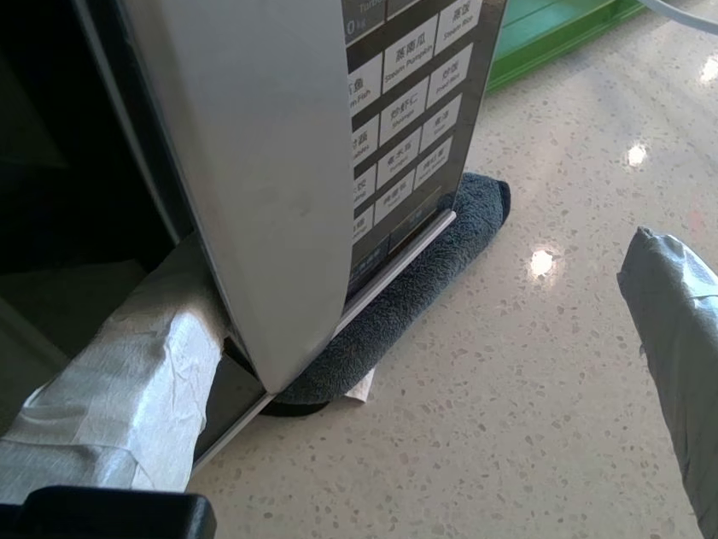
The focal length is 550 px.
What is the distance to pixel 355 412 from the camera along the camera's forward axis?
0.803 ft

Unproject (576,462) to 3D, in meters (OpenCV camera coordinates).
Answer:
(0.096, 0.085, 0.234)

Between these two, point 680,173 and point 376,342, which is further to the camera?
point 680,173

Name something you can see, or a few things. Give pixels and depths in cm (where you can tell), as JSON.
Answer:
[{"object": "dark towel", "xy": [414, 286], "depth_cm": 25.4}, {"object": "curved silver handle", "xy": [252, 175]}, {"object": "button panel", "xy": [405, 125]}]

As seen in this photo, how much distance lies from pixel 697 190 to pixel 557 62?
0.421 feet

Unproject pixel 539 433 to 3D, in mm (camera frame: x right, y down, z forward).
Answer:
(82, 74, 241)

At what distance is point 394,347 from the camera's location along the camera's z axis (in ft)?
0.85

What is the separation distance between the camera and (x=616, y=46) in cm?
38.7

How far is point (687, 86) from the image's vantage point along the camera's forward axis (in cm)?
37.2

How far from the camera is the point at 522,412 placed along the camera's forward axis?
24.6cm

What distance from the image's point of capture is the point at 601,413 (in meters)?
0.25

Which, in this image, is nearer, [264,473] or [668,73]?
[264,473]

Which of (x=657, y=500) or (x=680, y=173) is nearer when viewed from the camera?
(x=657, y=500)

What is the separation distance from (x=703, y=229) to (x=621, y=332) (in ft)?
0.32

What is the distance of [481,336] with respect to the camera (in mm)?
265

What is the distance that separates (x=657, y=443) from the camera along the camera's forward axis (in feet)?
0.79
